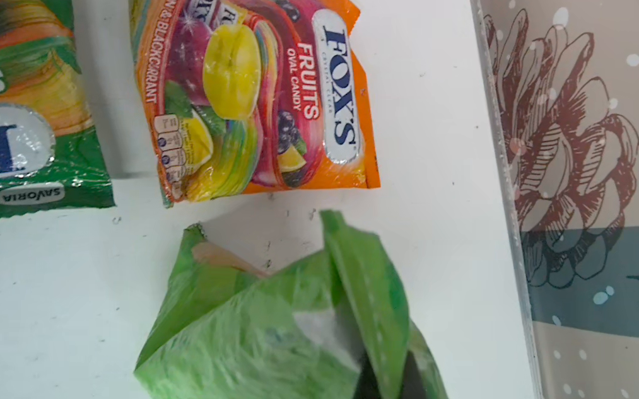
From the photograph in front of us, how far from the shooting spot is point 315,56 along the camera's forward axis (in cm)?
26.6

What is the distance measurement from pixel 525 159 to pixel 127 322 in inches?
14.70

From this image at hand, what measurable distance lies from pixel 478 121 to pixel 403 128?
8.9cm

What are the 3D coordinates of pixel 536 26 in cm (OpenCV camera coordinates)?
(22.5, -16.6, 39.2)

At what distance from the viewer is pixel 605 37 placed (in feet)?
1.067

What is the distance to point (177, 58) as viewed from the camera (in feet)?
0.754

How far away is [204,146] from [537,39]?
0.346 metres

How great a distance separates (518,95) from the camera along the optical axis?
0.422 meters

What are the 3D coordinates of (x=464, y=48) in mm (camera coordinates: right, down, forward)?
(139, -135, 376)

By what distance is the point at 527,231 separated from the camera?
1.431ft

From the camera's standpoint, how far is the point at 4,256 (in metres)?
0.227

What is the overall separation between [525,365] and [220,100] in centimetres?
32.4

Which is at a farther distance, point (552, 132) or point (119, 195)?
point (552, 132)

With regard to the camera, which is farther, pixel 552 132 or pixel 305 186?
pixel 552 132

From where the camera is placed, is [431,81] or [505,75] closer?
[431,81]

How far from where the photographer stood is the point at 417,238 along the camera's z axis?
0.331 metres

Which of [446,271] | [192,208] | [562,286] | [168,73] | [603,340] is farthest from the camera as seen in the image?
[562,286]

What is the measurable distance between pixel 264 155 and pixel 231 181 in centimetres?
2.2

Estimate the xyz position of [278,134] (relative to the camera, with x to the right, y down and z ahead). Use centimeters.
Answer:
(-2.2, -3.7, 25.3)

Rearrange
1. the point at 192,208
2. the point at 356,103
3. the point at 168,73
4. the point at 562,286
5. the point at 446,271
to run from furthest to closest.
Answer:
the point at 562,286 > the point at 446,271 > the point at 356,103 > the point at 192,208 > the point at 168,73

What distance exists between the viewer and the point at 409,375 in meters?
0.089

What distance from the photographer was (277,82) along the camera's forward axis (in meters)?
0.250

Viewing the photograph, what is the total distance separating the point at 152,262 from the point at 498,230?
10.82 inches
